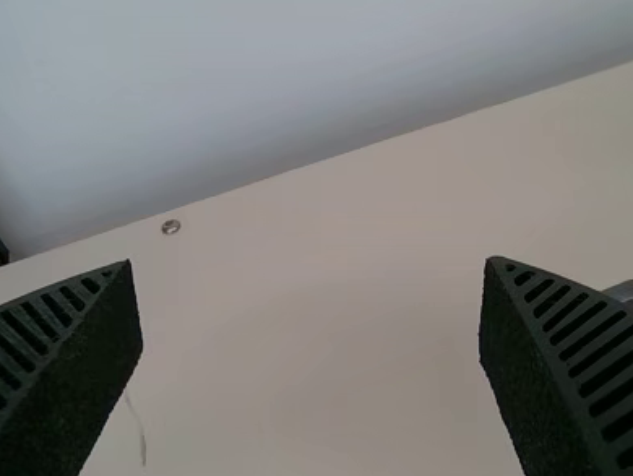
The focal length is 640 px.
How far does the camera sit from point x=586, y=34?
0.555m

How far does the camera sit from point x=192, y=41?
0.456m

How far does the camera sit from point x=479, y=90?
0.557m

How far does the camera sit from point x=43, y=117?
0.457m

